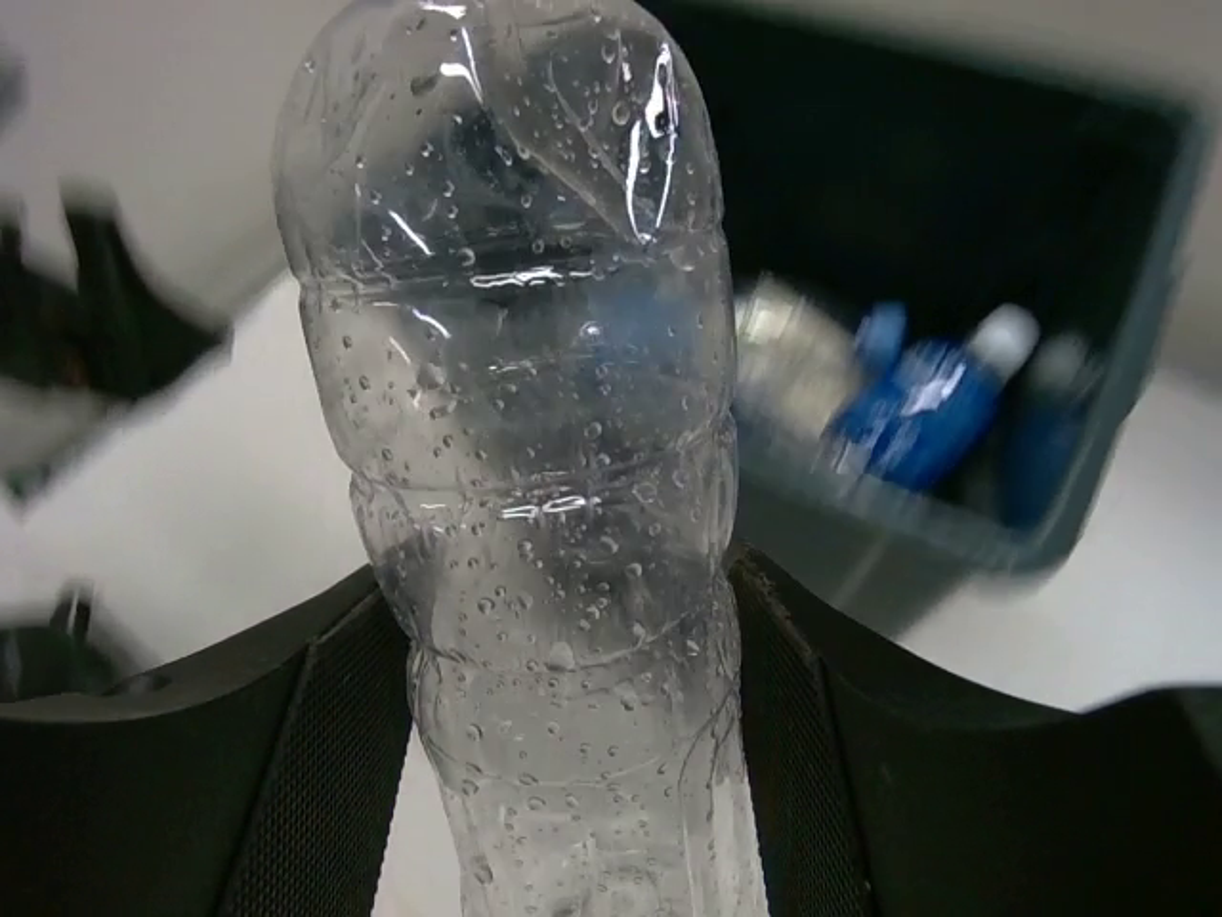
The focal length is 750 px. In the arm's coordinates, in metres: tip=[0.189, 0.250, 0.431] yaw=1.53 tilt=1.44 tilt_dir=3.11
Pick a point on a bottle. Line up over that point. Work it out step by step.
Bottle: pixel (905, 434)
Going straight down, the gripper lands at: (579, 553)
Gap right in the image: about 0.142 m
Gap up in the image: about 0.163 m
Image right, in the arm's axes = (cos(yaw), sin(yaw)) = (cos(1.53), sin(1.53)) = (0.041, 0.999)
Image up, in the arm's axes = (-sin(yaw), cos(yaw)) = (-0.999, 0.041)
Move = gap right * image right + gap up * image up = 0.142 * (0.041, 0.999) + 0.163 * (-0.999, 0.041) = (-0.157, 0.149) m
Goal = tip + move = (0.189, 0.250) + (-0.157, 0.149) = (0.032, 0.399) m
Distance to move = sqrt((-0.157)^2 + 0.149^2) = 0.216 m
Lined up already (within 0.02 m)? 0.216 >= 0.02, so no
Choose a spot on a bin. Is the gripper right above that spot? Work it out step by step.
Bin: pixel (951, 182)
Going straight down, the gripper lands at: (579, 553)
Gap right in the image: about 0.171 m
Gap up in the image: about 0.271 m
Image right, in the arm's axes = (cos(yaw), sin(yaw)) = (cos(1.53), sin(1.53)) = (0.041, 0.999)
Image up, in the arm's axes = (-sin(yaw), cos(yaw)) = (-0.999, 0.041)
Move = gap right * image right + gap up * image up = 0.171 * (0.041, 0.999) + 0.271 * (-0.999, 0.041) = (-0.264, 0.182) m
Goal = tip + move = (0.189, 0.250) + (-0.264, 0.182) = (-0.075, 0.432) m
Distance to move = sqrt((-0.264)^2 + 0.182^2) = 0.321 m
Lined up (within 0.02 m)? 0.321 >= 0.02, so no
